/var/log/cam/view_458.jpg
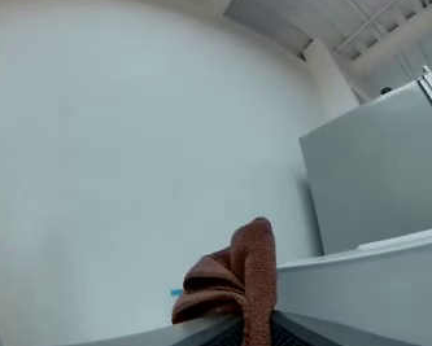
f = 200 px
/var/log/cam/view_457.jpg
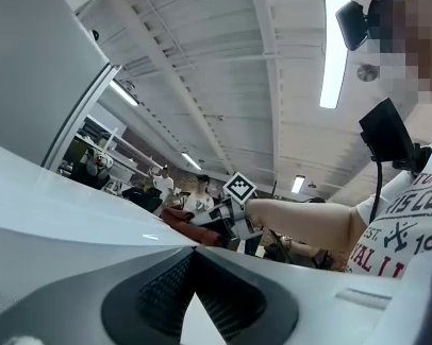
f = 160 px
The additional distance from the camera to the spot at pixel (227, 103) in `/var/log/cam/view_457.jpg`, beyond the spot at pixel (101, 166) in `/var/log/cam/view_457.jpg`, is one hundred five centimetres.
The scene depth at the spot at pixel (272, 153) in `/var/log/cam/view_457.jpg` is three hundred sixty-eight centimetres.
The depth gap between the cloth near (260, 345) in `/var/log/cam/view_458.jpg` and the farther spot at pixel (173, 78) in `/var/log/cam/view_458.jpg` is seventy-six centimetres.
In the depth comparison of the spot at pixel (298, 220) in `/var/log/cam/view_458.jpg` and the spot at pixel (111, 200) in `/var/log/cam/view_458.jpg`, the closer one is the spot at pixel (111, 200) in `/var/log/cam/view_458.jpg`.
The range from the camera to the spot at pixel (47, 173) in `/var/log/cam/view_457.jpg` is twenty-two centimetres.
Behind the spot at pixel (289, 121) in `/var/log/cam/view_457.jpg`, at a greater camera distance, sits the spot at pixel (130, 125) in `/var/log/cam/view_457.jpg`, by one hundred seven centimetres.
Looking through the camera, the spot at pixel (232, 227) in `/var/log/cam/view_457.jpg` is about forty centimetres away.
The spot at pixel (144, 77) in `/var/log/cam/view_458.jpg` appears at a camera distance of seventy-eight centimetres.
